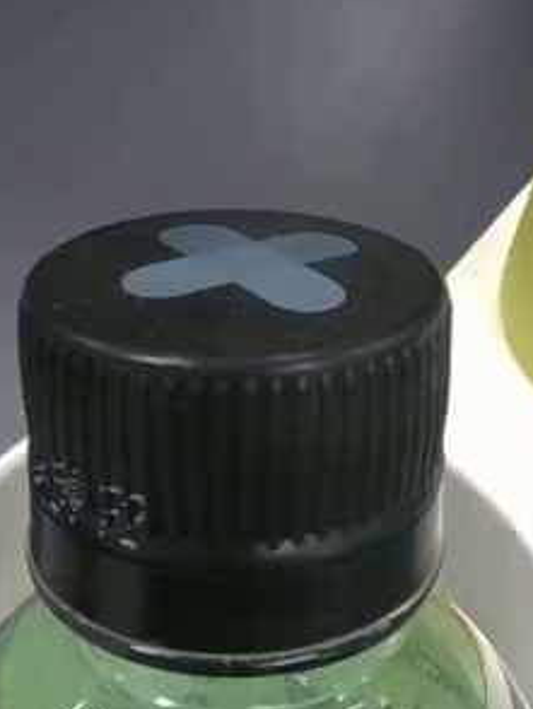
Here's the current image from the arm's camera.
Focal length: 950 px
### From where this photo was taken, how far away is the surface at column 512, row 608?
About 0.29 m from the camera.

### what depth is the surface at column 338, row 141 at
1.42 m or so.

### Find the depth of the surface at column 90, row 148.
The camera is 1.41 m from the surface at column 90, row 148.

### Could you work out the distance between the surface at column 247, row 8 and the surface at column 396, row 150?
0.33 m or so.

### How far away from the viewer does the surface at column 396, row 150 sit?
1.42 m from the camera.

